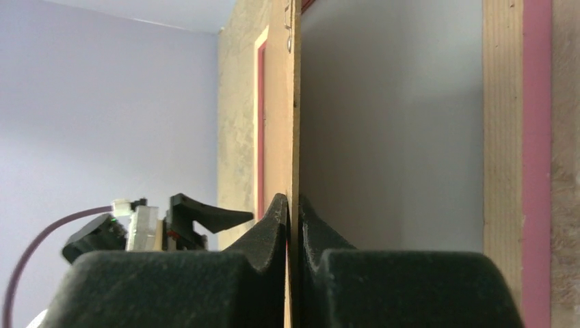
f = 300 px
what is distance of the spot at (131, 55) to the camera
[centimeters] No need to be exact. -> 73 cm
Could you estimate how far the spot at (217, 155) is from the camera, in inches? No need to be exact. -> 30 in
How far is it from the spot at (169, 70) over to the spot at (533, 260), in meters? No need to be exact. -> 0.83 m
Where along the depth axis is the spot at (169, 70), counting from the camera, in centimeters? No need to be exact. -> 77 cm
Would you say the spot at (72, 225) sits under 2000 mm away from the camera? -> yes
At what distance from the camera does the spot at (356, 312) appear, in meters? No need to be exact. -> 0.03 m
